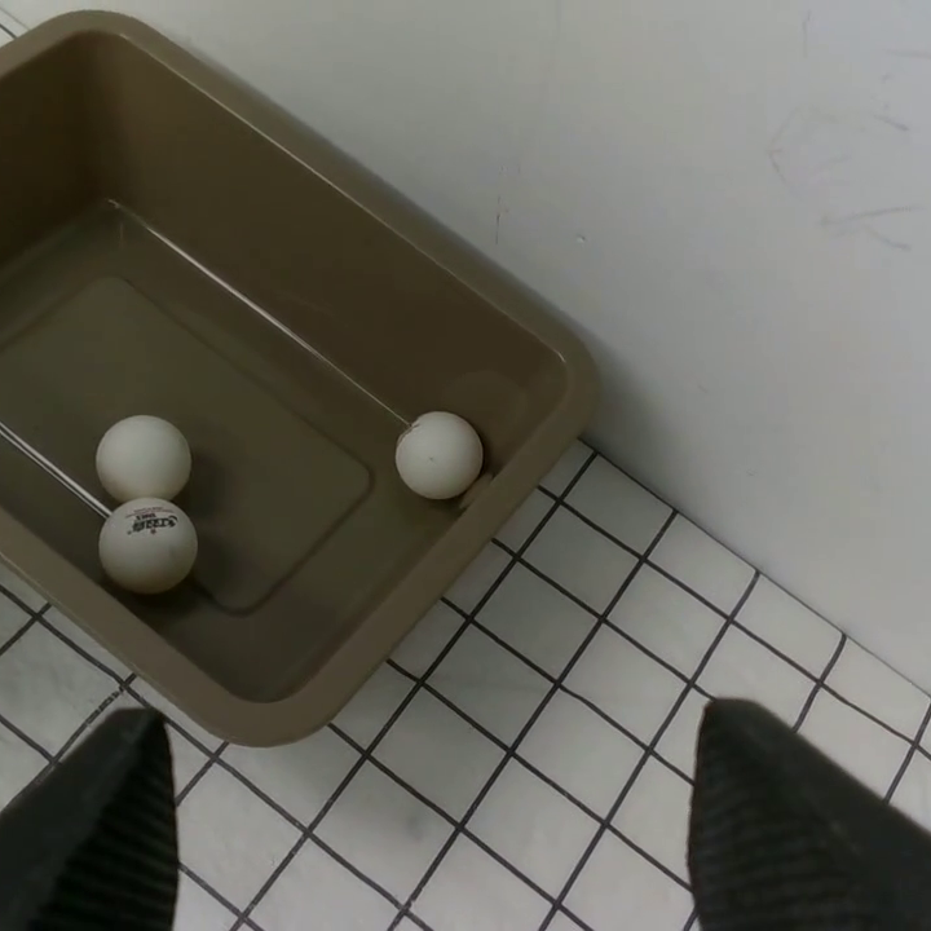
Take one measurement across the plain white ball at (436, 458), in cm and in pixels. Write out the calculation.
True span ≈ 3.9 cm
Edges: (411, 489), (467, 423)
Apparent span = √((467 − 411)² + (489 − 423)²) = 87 px
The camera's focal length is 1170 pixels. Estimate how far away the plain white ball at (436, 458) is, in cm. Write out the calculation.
Distance from the camera = focal length × true span / apparent span = 1170 × 3.9 / 87 = 52.4 cm
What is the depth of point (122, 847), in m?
0.10
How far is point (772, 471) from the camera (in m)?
0.52
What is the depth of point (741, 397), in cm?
50.4
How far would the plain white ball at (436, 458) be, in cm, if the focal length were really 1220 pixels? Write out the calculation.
Distance from the camera = focal length × true span / apparent span = 1220 × 3.9 / 87 = 54.7 cm
